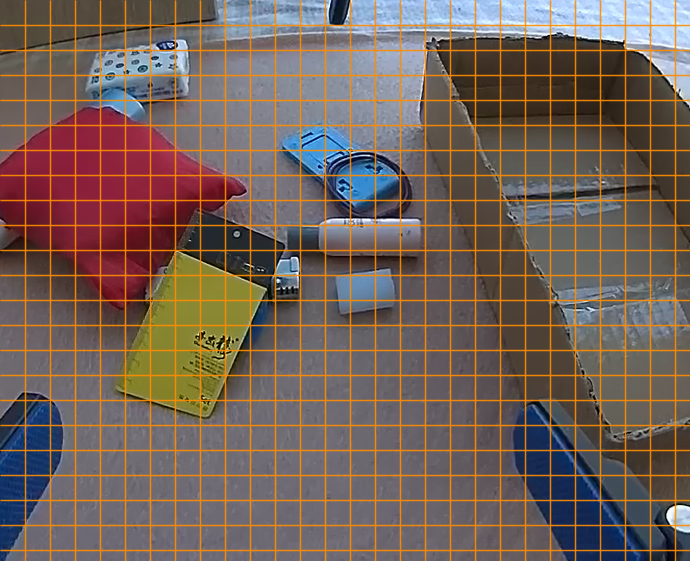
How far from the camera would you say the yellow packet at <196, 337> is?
roughly 242 millimetres

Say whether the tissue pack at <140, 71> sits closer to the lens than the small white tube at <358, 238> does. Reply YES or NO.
NO

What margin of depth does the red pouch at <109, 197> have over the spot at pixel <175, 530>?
roughly 46 millimetres

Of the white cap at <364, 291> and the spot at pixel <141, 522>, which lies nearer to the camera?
the spot at pixel <141, 522>

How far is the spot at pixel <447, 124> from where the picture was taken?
roughly 295 millimetres

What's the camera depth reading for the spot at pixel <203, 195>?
roughly 274 millimetres

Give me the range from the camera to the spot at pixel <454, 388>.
roughly 248 millimetres

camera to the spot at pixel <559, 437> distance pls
roughly 92 millimetres

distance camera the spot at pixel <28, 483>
roughly 84 millimetres

